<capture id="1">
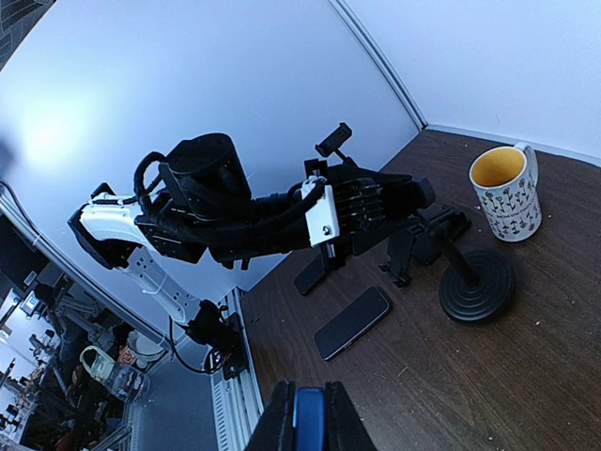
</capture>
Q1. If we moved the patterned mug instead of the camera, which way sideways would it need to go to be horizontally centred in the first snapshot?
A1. left

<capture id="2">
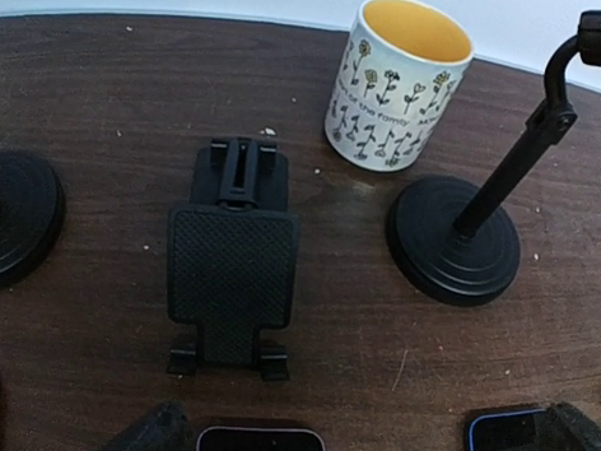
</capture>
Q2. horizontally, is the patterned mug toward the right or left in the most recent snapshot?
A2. right

